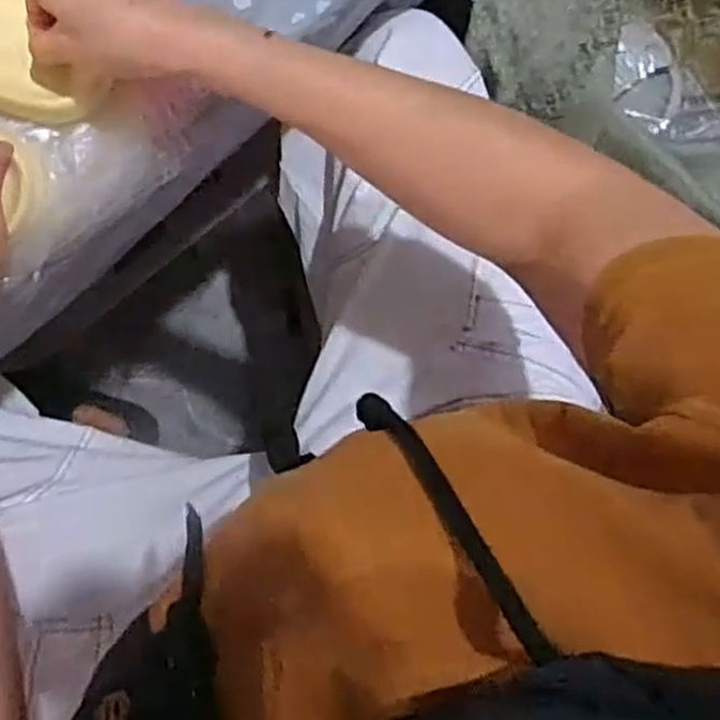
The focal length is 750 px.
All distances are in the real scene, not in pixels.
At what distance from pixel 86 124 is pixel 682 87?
26.01 inches

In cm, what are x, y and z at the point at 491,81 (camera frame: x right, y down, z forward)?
(13.3, -28.3, 74.8)

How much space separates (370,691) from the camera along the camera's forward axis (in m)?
0.234

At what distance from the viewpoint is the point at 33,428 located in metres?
0.621

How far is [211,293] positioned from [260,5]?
27.68 inches

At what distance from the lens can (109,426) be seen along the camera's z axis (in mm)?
1109

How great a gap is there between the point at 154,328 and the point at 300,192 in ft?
1.649

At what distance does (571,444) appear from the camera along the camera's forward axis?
1.044 feet

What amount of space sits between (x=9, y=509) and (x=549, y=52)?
0.646m

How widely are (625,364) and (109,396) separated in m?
0.931

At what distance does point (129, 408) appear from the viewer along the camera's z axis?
3.681 feet

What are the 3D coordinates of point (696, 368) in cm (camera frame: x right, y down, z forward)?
(11.0, -0.1, 28.1)

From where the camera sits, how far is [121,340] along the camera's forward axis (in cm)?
110.7

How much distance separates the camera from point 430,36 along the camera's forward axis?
2.064 feet

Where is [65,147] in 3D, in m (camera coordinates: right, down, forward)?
(-0.192, -0.136, 0.450)

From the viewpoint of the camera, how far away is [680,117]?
83.9cm

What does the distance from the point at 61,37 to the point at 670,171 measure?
0.638 m

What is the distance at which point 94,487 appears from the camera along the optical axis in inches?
23.48
